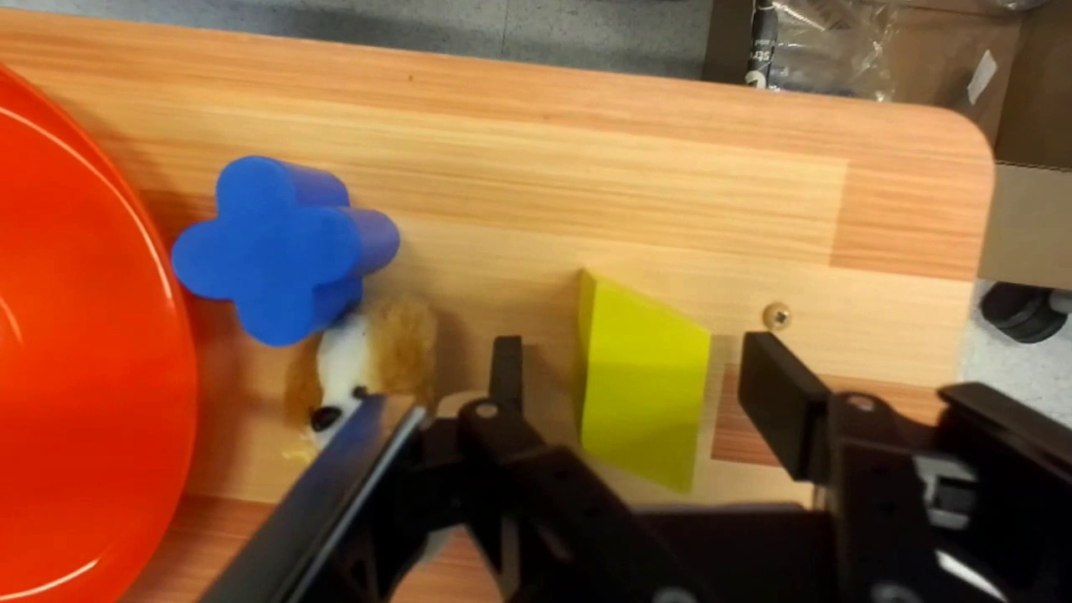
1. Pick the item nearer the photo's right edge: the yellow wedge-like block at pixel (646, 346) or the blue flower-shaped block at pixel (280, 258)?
the yellow wedge-like block
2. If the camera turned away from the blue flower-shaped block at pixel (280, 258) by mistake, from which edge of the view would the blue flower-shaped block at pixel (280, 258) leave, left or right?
left
